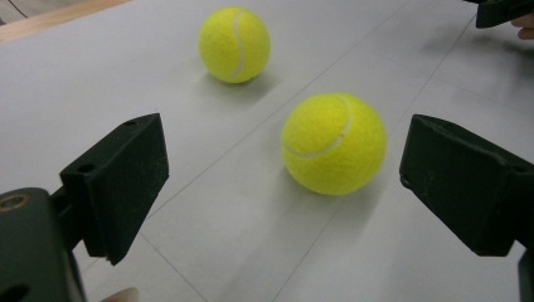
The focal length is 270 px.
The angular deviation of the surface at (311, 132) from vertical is 45 deg.
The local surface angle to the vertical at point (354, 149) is 44 deg.
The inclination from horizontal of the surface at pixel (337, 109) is 8 deg.
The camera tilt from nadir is 42 deg.
